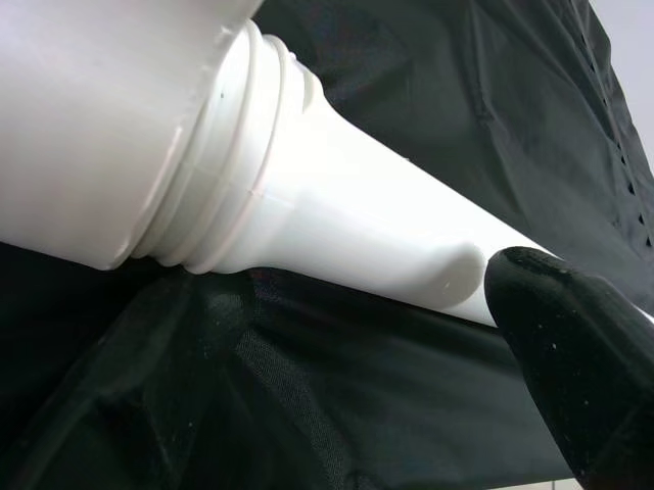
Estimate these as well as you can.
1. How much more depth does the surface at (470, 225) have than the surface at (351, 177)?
Seen from the camera, the surface at (470, 225) lies further off than the surface at (351, 177) by about 0.030 meters.
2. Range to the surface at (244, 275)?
From the lens, the surface at (244, 275) is about 0.081 meters away.
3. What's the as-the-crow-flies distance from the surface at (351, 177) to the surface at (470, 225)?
The estimated distance from the surface at (470, 225) to the surface at (351, 177) is 0.045 meters.
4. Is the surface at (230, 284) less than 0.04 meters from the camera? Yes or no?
No.
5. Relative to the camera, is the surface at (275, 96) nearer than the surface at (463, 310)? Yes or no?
Yes.
